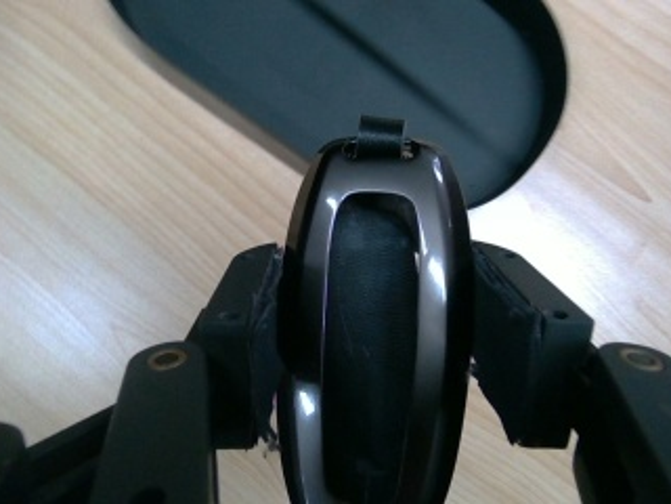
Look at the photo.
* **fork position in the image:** No fork in view
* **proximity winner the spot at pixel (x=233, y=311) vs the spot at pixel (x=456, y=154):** The spot at pixel (x=233, y=311)
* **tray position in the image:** (x=361, y=64)
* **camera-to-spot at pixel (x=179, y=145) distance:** 289 mm
